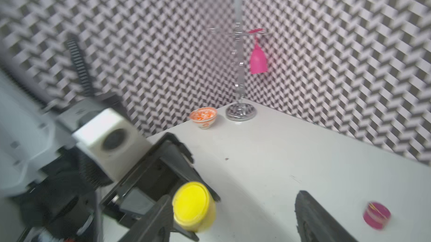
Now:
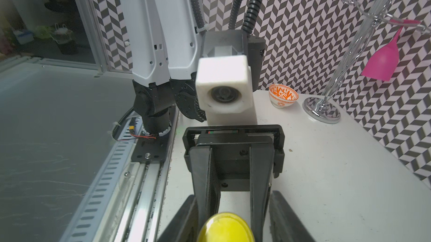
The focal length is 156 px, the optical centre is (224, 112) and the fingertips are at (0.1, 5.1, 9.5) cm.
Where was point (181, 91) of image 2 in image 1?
[58, 173]
